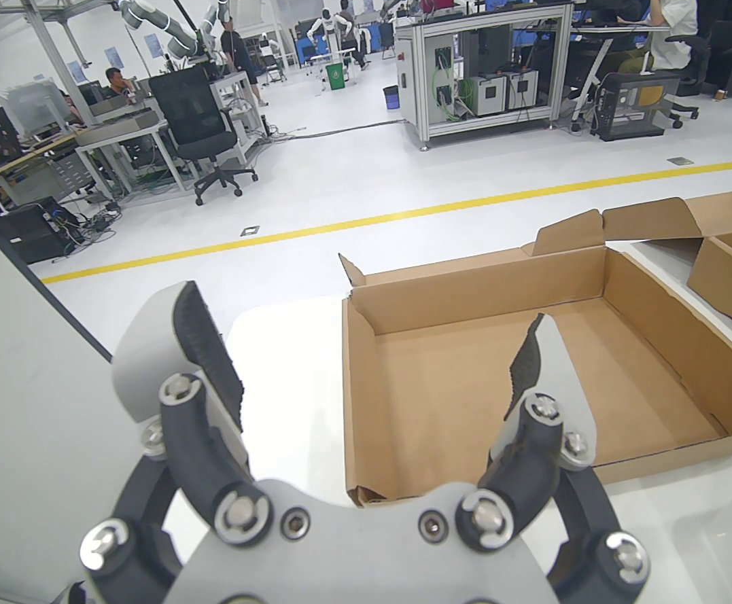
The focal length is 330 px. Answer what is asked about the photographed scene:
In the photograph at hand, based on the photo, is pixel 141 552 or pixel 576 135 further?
pixel 576 135

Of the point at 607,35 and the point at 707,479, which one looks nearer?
the point at 707,479

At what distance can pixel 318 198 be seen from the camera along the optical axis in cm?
253.6

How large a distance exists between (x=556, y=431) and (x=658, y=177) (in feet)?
9.02

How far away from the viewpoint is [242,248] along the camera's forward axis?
7.074 feet

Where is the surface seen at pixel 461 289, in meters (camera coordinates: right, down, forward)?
(0.115, -0.016, 0.394)

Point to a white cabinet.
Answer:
(8, 411)

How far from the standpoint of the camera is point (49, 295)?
0.46 meters

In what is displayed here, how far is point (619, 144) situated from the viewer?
2395 mm

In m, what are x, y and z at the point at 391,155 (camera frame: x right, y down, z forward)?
(0.231, -1.347, 2.949)

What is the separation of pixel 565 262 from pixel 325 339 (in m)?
0.31

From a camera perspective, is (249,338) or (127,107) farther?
(127,107)

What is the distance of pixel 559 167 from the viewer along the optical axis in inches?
88.81

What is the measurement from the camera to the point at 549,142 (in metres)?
2.60

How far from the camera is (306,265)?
6.184ft

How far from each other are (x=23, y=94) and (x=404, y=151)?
12.319 feet

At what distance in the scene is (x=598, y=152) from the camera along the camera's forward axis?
234.5 cm

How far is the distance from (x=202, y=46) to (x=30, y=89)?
70.23 inches
